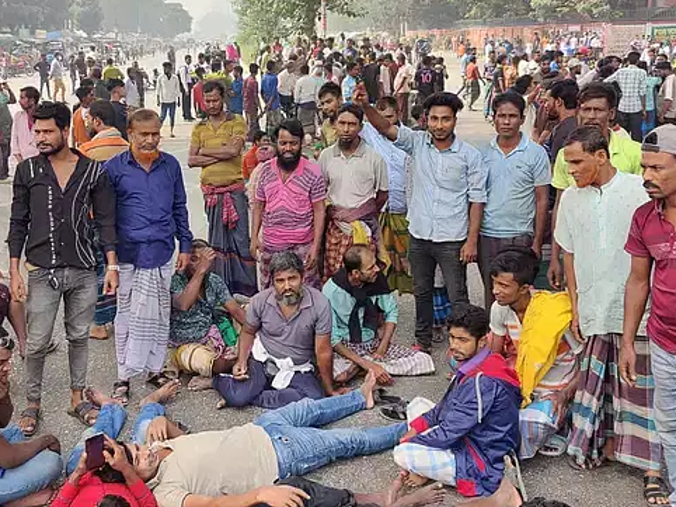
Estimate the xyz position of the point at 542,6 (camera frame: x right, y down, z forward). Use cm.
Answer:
(1092, -1327, 4097)

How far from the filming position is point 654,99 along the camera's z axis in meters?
11.5

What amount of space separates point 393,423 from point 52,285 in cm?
212

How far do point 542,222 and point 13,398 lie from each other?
3582mm

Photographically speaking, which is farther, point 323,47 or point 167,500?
point 323,47

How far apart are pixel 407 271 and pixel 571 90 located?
1910 millimetres

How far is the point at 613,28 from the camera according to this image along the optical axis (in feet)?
126

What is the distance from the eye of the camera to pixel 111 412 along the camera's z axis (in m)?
4.18

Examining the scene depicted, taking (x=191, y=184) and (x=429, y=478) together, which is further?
(x=191, y=184)

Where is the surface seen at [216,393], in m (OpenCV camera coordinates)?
(-0.79, 0.90, 4.95)

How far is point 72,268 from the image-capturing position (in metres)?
4.33

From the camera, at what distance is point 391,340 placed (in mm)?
5654

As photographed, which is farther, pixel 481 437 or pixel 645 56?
pixel 645 56

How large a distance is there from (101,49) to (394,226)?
205 ft

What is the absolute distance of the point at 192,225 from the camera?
8.88m

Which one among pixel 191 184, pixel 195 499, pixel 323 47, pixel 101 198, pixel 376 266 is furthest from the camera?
pixel 323 47

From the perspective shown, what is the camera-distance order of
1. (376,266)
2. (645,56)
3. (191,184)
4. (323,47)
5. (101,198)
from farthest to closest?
1. (645,56)
2. (323,47)
3. (191,184)
4. (376,266)
5. (101,198)

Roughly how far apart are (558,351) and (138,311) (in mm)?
2489

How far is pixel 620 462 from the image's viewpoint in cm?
411

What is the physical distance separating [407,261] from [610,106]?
1.99 m

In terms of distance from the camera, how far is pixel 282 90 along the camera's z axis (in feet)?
49.9

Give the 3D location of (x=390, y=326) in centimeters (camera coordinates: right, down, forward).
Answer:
(35, 49, 526)

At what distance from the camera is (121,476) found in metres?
3.30
